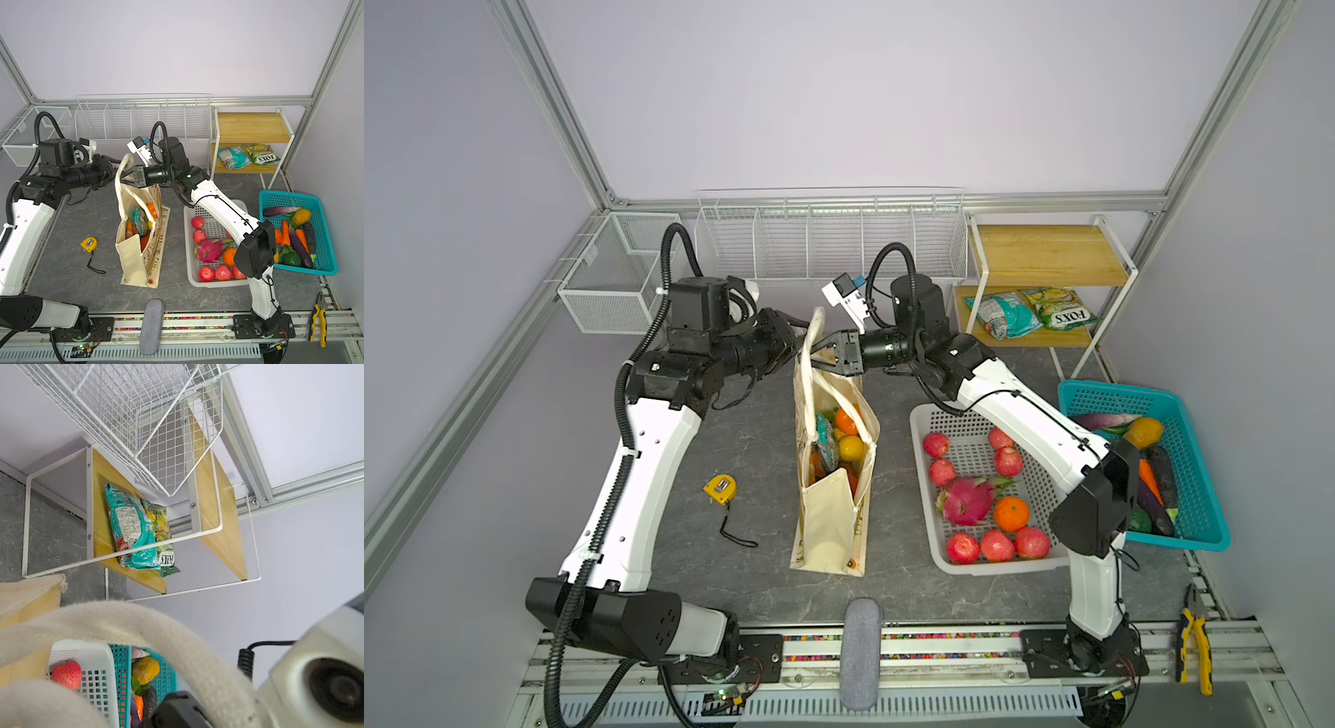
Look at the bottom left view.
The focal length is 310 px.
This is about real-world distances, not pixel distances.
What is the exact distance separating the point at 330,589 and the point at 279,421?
1.220 feet

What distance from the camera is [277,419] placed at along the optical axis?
24.61 inches

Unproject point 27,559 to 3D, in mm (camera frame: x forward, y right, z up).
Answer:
(551, -292, -22)

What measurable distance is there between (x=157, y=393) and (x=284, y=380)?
7.26 inches

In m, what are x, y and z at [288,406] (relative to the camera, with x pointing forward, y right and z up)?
(0.602, 0.158, 0.206)

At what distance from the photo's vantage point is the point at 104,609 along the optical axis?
0.301 feet

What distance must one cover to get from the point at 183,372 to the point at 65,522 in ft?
1.229

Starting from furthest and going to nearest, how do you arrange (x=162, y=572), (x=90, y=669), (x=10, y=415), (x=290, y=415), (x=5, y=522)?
(x=162, y=572) → (x=290, y=415) → (x=90, y=669) → (x=5, y=522) → (x=10, y=415)

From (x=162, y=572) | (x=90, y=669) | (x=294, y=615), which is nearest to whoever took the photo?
(x=90, y=669)

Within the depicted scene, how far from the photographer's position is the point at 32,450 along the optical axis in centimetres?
56.5

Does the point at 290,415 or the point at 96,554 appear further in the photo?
the point at 290,415

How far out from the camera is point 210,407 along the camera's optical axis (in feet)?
1.780

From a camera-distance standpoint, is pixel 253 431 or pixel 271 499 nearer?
pixel 253 431

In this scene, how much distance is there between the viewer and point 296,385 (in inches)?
22.25

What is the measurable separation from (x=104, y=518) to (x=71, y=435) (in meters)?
0.159

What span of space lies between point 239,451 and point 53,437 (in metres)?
0.341

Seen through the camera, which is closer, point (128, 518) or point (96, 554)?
point (96, 554)

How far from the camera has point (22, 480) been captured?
23.16 inches

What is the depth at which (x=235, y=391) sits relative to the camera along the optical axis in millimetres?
541

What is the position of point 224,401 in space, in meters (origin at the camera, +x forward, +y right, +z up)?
(0.527, 0.053, 0.198)

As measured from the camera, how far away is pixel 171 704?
152 millimetres

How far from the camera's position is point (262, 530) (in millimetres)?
884

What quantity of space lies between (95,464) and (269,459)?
0.365 meters
